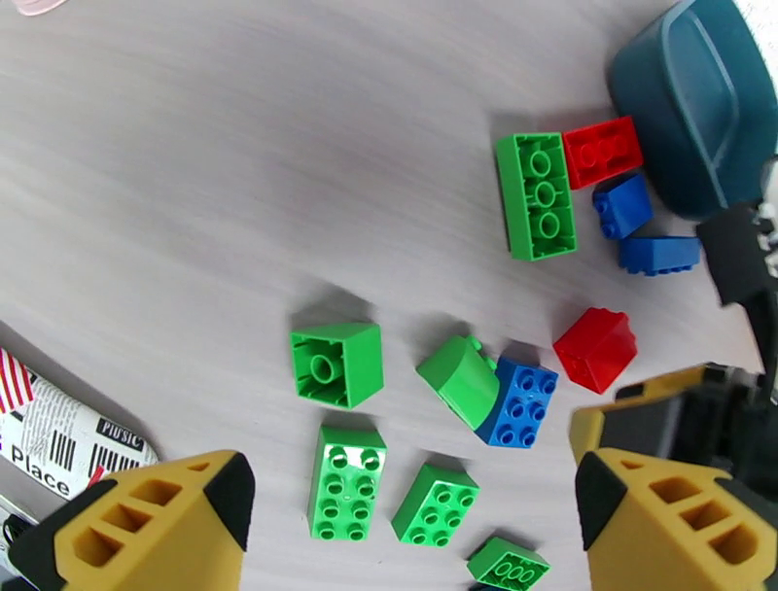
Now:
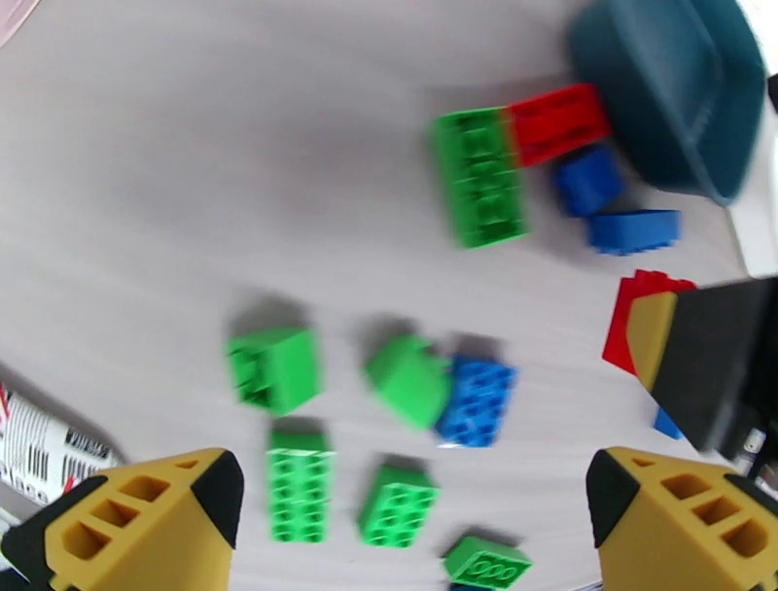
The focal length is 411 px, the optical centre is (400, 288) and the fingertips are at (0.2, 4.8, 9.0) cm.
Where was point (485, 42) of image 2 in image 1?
[541, 71]
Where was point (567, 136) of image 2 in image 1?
[609, 164]
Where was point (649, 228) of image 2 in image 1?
[674, 252]
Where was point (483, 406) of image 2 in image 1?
[528, 408]
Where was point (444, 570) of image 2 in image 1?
[468, 571]
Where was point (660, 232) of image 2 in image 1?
[684, 257]
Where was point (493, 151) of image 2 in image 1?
[552, 172]
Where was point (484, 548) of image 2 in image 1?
[510, 550]
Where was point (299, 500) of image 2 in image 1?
[347, 495]
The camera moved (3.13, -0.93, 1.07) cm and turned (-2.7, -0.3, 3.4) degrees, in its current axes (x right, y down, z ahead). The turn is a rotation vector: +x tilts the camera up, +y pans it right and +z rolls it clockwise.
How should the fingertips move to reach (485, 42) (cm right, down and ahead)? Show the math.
Match in image 1: (541, 71)
Lens distortion: too large to triangulate
Depth ≈ 19.7 cm
Right of the camera ≈ 4.9 cm
Down from the camera ≈ -14.0 cm
From the fingertips = (right, down, depth) - fingertips = (4.9, -14.0, 19.7) - (0.2, 4.8, 9.0) = (4.7, -18.8, 10.7) cm
Between the fingers? no
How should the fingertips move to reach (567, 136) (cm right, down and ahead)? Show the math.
Match in image 1: (609, 164)
Lens distortion: too large to triangulate
Depth ≈ 19.8 cm
Right of the camera ≈ 9.1 cm
Down from the camera ≈ -8.3 cm
From the fingertips = (right, down, depth) - fingertips = (9.1, -8.3, 19.8) - (0.2, 4.8, 9.0) = (8.9, -13.1, 10.8) cm
Between the fingers? no
